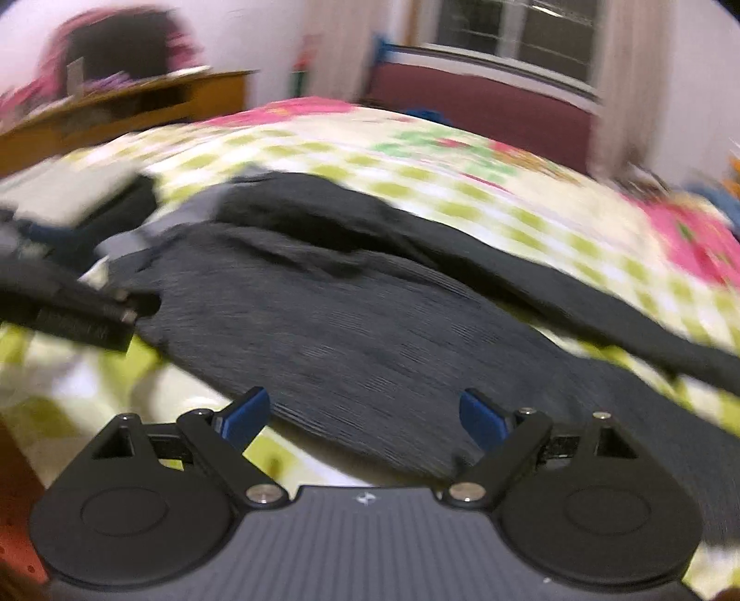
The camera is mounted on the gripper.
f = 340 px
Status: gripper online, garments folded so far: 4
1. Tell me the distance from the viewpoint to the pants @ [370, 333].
265 millimetres
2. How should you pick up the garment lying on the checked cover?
Pinch a fold gently and lift slowly.
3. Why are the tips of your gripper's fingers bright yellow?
They aren't yellow; they're blue.
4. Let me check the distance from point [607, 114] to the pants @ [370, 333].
2115 millimetres
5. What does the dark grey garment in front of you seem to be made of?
It seems to be made of a soft woven or knit fabric.
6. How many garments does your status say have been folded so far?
The status says 4 garments have been folded so far.
